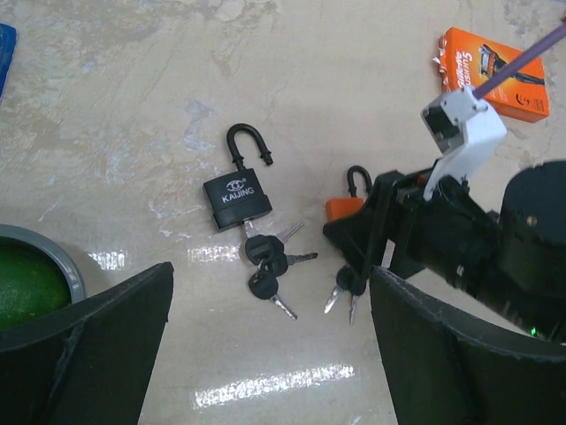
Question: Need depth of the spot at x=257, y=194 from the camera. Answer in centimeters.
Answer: 33.5 cm.

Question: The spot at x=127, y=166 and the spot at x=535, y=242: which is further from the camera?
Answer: The spot at x=127, y=166.

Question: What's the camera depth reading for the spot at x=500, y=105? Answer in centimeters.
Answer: 48.3 cm.

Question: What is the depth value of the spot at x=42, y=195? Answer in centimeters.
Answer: 29.8 cm.

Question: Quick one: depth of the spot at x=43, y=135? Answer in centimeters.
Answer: 30.8 cm.

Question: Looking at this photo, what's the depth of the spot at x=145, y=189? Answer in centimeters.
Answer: 32.7 cm.

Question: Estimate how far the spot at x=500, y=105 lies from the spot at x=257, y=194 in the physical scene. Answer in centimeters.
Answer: 38.6 cm.

